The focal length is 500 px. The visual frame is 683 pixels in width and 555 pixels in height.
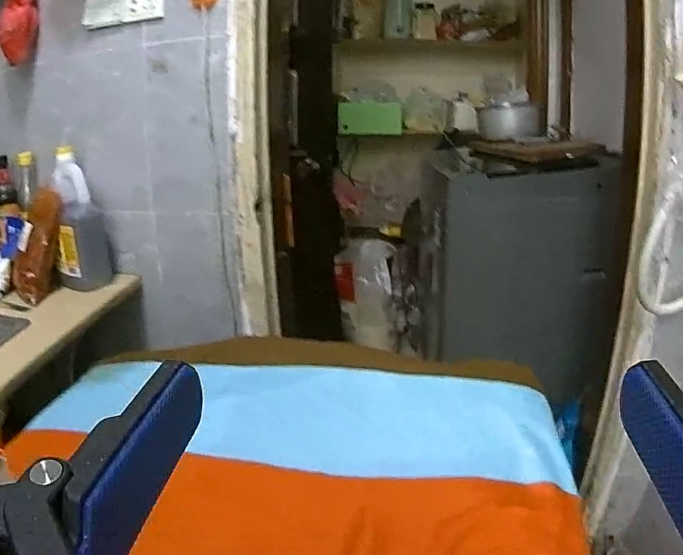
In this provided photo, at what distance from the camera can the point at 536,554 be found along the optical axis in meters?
0.321

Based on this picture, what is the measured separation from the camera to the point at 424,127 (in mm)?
1922

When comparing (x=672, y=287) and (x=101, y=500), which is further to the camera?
(x=672, y=287)

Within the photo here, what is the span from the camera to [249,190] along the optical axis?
83.1 centimetres

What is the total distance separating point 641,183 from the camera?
0.759m

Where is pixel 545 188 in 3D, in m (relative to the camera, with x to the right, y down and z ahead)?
(0.485, -0.207, 1.109)

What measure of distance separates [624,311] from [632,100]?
15.99 inches

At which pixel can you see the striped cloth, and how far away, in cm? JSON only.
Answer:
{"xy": [370, 511], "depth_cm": 37.5}

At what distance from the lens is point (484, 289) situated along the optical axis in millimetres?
1202

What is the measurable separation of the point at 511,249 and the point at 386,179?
101.3 cm

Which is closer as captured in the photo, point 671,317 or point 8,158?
point 671,317

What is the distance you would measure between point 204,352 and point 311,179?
1067mm

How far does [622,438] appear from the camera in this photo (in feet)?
2.959

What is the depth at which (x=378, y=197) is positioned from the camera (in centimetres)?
201.3

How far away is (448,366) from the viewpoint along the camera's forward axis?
566 mm

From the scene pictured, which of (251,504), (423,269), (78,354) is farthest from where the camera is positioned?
(423,269)

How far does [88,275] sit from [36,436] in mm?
432

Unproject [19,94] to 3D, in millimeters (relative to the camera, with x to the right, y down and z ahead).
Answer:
(-668, -340, 809)
